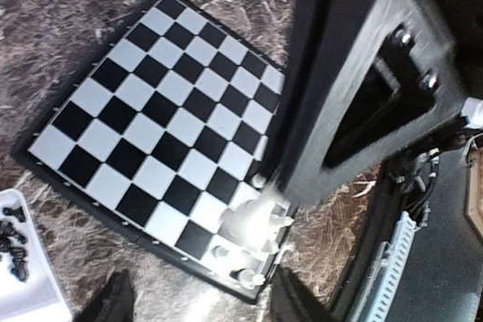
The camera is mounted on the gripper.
(1) What do the fingertips have to move, sideways, up/down and forward/back, to reach the white tray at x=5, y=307?
Solution: left 6.8 inches / down 6.1 inches / forward 2.4 inches
